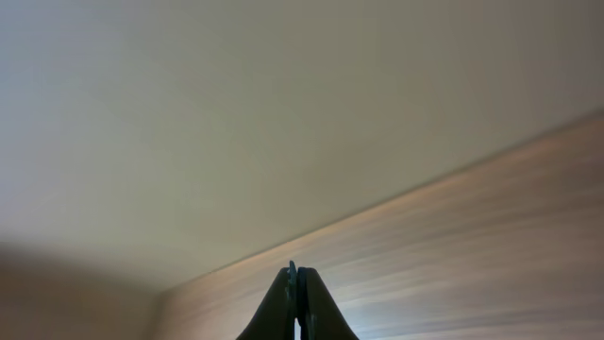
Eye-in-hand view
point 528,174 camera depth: 43.0 cm
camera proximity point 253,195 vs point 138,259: point 253,195
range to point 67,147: 50.0 cm
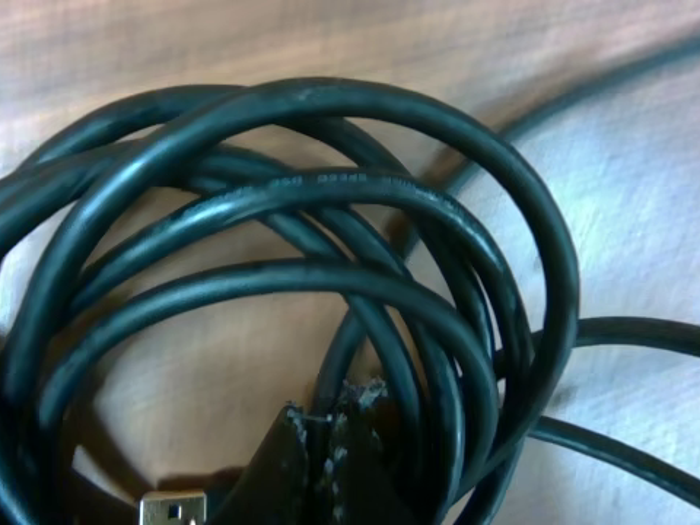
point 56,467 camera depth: 8.2 cm
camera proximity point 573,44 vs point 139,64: point 139,64
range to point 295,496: 6.5 cm
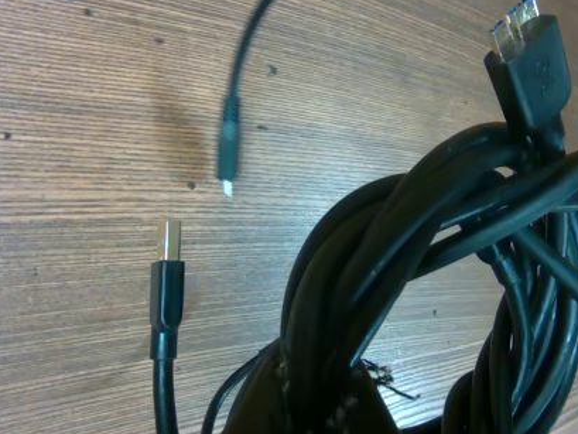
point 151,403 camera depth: 26.4 cm
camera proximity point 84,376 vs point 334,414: point 334,414
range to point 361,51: 31.4 cm
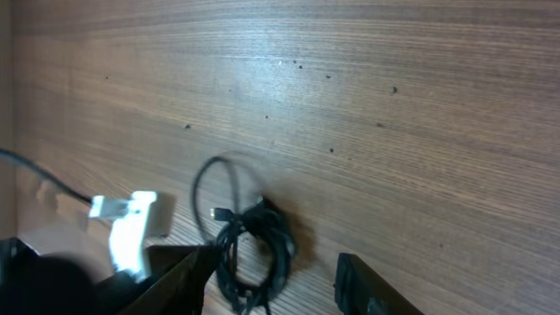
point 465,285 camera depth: 27.7 cm
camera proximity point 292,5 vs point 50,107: point 292,5
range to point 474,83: 25.8 cm
